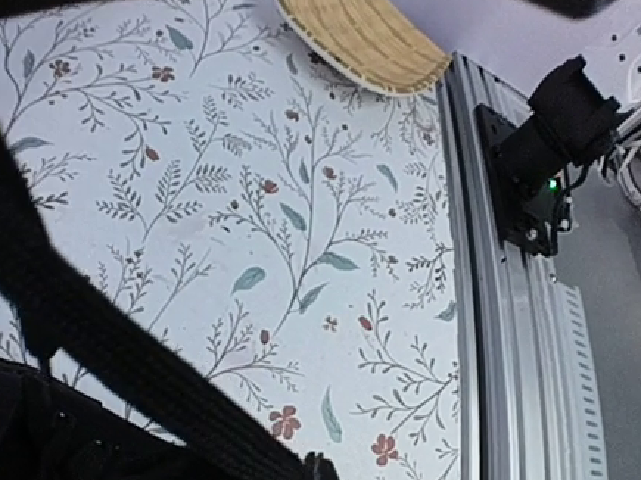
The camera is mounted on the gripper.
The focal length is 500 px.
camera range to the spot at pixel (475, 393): 0.32 meters.
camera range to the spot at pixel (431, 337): 0.33 meters.
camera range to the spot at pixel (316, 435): 0.25 meters.
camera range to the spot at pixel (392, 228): 0.37 meters.
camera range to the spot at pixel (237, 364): 0.25 meters.
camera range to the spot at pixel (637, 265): 0.59 meters.
